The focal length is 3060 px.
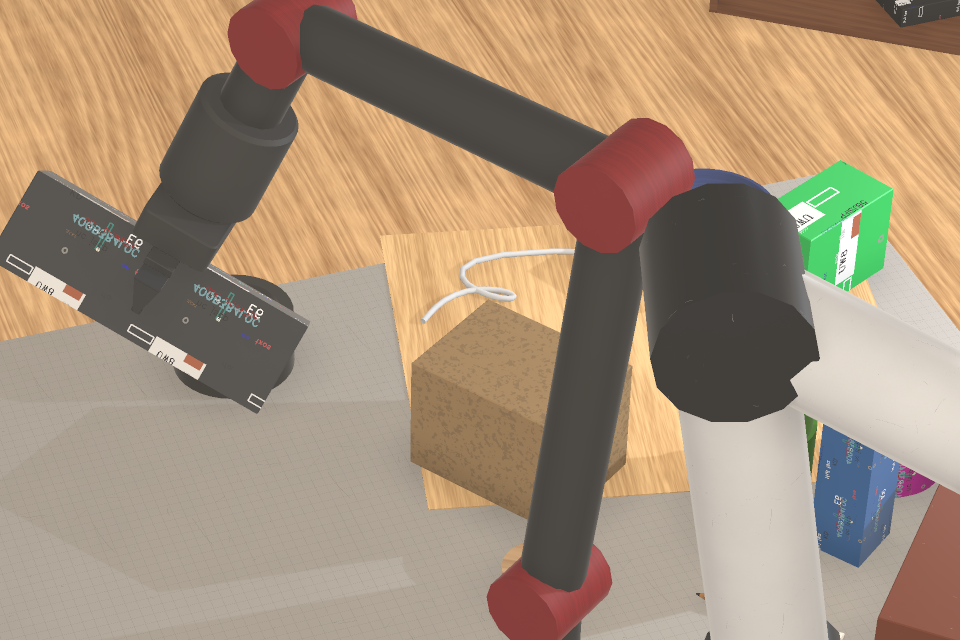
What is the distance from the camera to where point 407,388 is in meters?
2.383

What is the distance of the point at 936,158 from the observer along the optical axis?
3790 mm

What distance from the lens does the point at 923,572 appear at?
83.95 inches

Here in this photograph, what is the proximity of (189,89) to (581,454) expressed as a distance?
202.4 cm

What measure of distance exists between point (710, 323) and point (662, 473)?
2.360ft

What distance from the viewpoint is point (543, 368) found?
2253mm

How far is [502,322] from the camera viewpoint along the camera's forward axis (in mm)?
2294

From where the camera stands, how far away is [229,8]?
4023mm

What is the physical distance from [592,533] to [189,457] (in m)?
0.435

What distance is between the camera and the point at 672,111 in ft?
12.657

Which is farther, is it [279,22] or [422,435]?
[422,435]

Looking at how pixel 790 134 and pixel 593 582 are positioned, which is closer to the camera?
pixel 593 582

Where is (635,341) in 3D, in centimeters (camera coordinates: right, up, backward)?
(12.4, -1.7, -243.6)

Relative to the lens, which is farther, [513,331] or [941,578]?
[513,331]

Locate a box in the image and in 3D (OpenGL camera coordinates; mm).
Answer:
(491, 405), at (8, -62, -2225)

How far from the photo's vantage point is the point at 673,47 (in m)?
3.974

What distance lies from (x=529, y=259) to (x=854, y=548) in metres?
0.430

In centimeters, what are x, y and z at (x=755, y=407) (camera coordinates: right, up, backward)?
(14.7, -4.7, -163.7)
